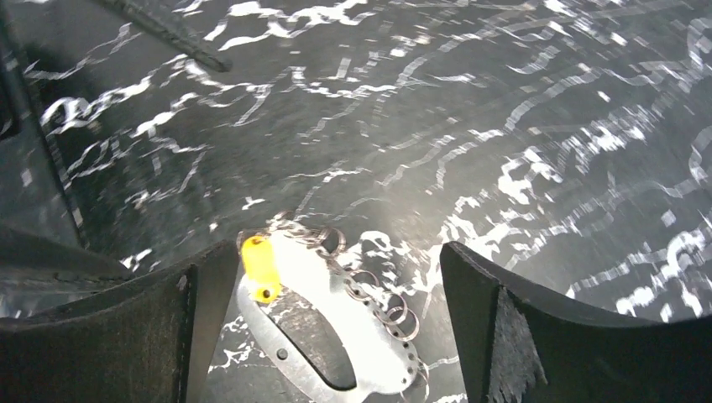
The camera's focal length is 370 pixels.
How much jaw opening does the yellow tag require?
23mm
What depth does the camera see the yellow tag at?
267mm
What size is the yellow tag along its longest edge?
50mm
